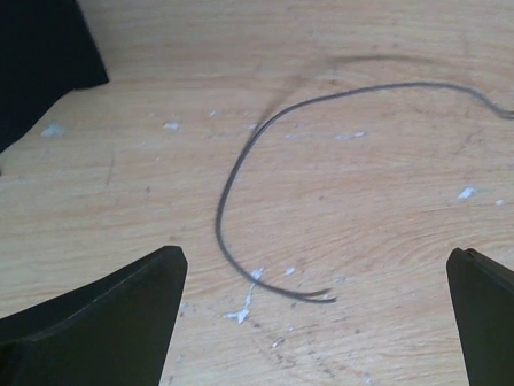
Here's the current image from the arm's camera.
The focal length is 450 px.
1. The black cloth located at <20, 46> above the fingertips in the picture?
Yes
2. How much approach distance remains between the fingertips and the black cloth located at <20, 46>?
127 mm
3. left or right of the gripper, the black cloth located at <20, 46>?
Left
